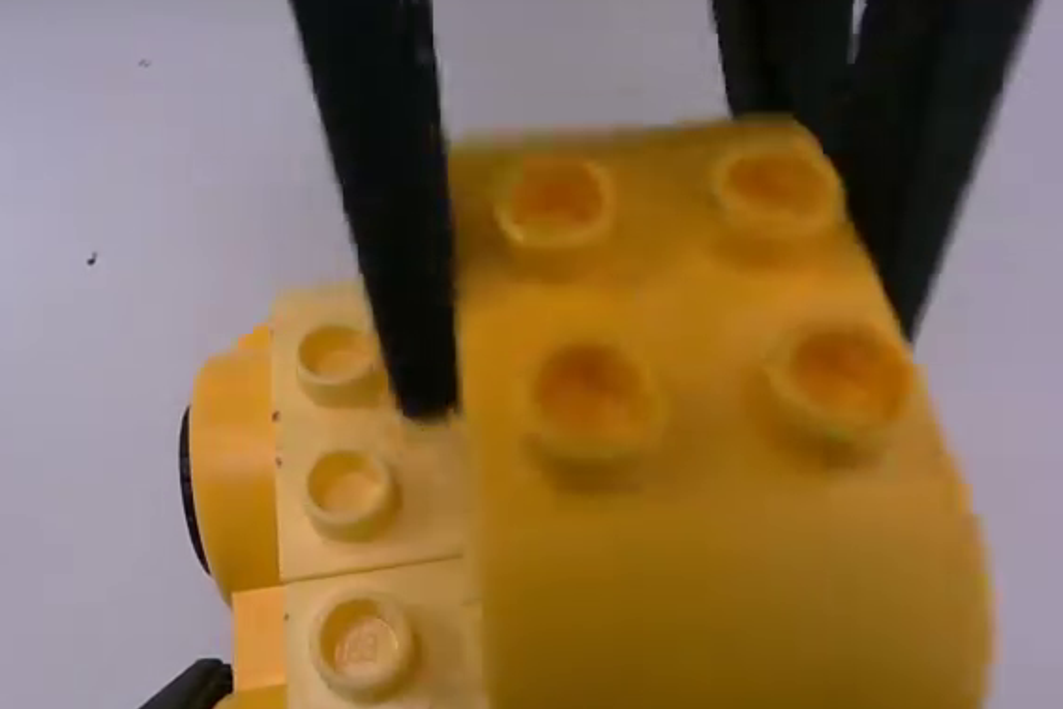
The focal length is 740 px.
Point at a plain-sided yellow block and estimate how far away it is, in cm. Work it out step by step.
Position in the image: (728, 556)
Opposite edges: (475, 490), (941, 441)
Size in pixels = √((941 − 475)² + (490 − 441)²) = 469 px
True size ≈ 3.0 cm
Depth = focal length × true size / size in pixels = 740 × 3.0 / 469 = 4.7 cm
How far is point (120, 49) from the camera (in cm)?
18.8
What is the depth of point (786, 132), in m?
0.06
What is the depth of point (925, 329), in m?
0.14
